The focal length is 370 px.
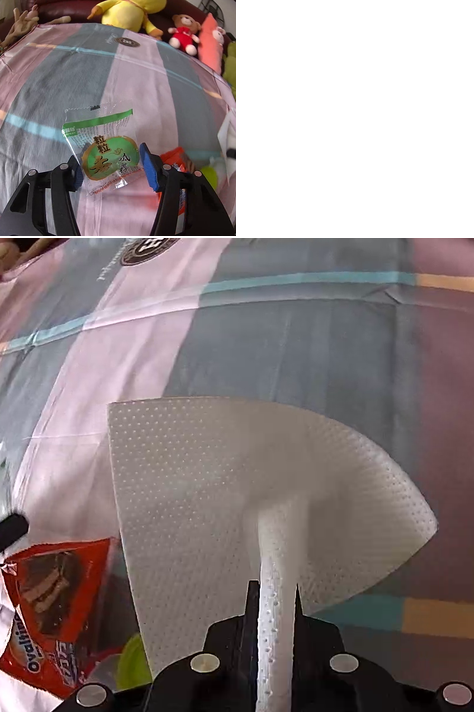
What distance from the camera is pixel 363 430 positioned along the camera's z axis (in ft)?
0.57

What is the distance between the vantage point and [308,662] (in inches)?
2.77

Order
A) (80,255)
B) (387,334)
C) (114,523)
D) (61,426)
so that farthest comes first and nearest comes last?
(80,255) → (61,426) → (114,523) → (387,334)

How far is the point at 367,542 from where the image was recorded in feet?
0.38

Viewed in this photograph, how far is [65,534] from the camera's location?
0.736 ft

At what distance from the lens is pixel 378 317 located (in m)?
0.20

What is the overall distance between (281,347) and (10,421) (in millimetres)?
273

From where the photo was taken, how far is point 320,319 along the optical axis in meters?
0.21

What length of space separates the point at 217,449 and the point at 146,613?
65 millimetres

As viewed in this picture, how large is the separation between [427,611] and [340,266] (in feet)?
0.75

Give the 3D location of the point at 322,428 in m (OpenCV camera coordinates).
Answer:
(0.029, -0.016, 0.120)

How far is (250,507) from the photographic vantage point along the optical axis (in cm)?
11.9

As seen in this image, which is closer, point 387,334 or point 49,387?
point 387,334

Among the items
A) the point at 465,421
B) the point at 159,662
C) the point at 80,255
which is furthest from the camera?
the point at 80,255

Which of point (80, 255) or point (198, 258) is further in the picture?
point (80, 255)

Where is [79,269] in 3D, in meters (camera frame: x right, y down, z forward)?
(-0.213, -0.273, 0.394)

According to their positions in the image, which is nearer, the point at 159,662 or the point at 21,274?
the point at 159,662

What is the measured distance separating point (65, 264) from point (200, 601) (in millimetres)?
510

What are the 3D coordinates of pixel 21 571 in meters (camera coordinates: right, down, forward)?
(-0.120, 0.050, 0.172)

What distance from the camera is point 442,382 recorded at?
0.17 metres

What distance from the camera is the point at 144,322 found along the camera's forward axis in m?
0.28

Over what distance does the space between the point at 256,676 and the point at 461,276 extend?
25.8 cm

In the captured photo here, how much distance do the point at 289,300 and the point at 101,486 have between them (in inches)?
6.87
